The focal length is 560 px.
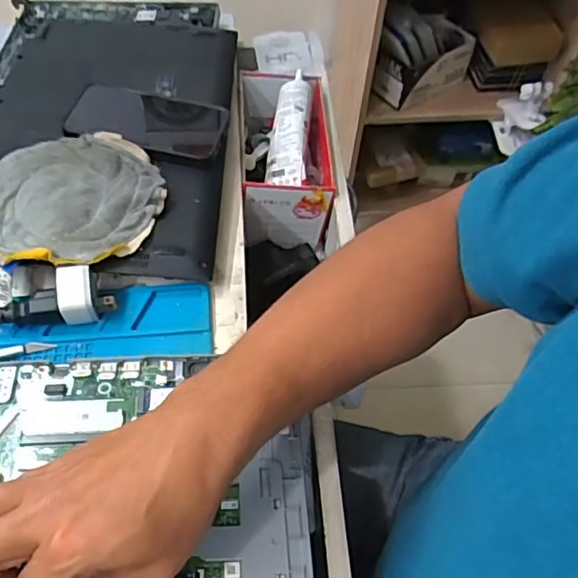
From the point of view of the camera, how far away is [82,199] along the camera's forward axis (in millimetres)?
472

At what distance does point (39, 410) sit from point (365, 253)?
0.26 metres

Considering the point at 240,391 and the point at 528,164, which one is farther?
the point at 528,164

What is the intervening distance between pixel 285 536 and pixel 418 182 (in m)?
1.23

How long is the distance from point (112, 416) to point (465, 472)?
23.8 centimetres

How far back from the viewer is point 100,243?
0.46 meters

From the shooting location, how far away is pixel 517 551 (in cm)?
26.6

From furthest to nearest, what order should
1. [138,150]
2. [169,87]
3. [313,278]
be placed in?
[169,87] → [138,150] → [313,278]

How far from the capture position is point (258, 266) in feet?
1.99

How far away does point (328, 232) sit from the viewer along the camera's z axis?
62.7 centimetres

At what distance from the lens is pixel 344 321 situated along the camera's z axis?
1.116 ft

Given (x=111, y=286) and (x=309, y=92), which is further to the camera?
(x=309, y=92)

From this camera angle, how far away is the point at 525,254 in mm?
327

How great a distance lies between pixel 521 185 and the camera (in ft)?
1.15

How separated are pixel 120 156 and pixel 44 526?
0.36m

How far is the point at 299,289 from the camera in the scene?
1.180 feet

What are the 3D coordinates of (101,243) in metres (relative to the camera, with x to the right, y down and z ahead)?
(-0.154, -0.035, 0.455)

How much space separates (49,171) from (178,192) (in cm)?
11.3

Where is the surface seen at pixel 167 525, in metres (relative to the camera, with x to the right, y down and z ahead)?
(-0.061, 0.119, 0.264)

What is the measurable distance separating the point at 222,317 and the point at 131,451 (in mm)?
195

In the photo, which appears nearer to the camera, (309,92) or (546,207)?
(546,207)

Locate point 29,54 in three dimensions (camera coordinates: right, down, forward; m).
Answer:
(-0.288, -0.253, 0.635)

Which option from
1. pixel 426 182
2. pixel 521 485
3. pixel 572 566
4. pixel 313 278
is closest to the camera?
pixel 572 566
